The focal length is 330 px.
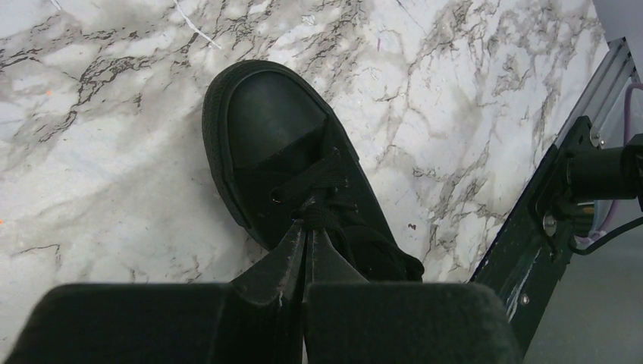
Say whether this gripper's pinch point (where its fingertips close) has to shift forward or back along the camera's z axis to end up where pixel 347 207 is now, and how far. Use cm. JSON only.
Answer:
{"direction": "forward", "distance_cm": 3.7}

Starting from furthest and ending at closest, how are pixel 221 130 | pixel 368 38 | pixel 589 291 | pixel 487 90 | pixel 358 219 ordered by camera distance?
pixel 589 291
pixel 487 90
pixel 368 38
pixel 358 219
pixel 221 130

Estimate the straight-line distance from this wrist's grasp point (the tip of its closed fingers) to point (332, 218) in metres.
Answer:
0.029

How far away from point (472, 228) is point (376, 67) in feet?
0.603

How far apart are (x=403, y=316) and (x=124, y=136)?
188 millimetres

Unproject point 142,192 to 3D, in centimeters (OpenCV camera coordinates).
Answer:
(-10.0, 0.4, 17.9)

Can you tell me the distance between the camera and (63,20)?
16.4cm

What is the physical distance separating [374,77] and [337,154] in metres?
0.110

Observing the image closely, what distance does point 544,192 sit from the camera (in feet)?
1.275

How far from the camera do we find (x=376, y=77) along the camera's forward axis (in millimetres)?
270

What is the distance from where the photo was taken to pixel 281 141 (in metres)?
0.171

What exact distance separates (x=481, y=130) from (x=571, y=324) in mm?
293

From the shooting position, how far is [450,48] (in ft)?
1.055

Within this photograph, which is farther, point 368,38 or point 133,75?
point 368,38

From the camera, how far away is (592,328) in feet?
1.471

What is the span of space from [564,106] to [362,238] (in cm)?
42.6

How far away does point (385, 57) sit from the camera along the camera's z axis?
0.275 m

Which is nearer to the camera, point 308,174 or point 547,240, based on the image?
point 308,174

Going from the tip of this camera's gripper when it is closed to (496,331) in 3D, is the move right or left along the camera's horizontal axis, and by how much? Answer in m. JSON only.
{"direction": "right", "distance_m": 0.024}

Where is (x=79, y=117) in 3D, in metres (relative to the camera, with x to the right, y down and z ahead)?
(-0.125, -0.035, 0.166)

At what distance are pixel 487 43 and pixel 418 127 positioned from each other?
152 mm

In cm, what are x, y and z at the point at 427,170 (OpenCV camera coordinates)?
(9.2, -1.4, 29.6)

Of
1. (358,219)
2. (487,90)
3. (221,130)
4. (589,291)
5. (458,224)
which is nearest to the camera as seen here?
(221,130)

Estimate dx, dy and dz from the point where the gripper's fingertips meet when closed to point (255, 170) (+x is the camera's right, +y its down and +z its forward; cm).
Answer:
(-2.8, -2.7, 1.9)

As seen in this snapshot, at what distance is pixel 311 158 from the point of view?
18.1 centimetres

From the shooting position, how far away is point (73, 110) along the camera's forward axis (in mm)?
164

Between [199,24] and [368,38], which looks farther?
[368,38]
